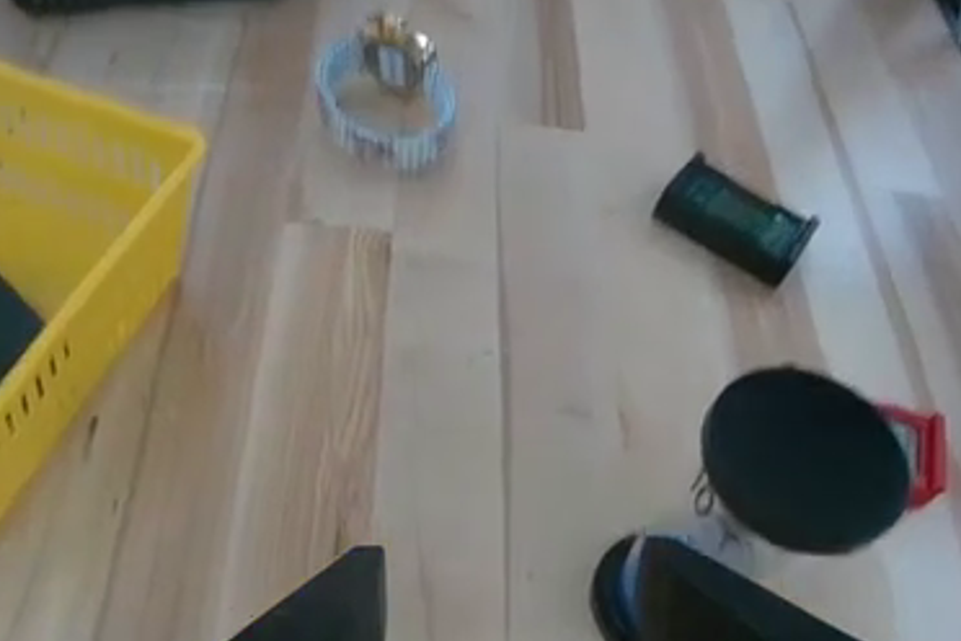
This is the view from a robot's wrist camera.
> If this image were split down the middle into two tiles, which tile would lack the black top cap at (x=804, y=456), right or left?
left
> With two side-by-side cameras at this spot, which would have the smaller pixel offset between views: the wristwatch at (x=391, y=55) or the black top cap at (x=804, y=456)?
the wristwatch
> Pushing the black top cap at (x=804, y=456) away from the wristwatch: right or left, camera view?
right
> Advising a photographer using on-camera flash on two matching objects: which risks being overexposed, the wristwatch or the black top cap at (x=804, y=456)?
the black top cap
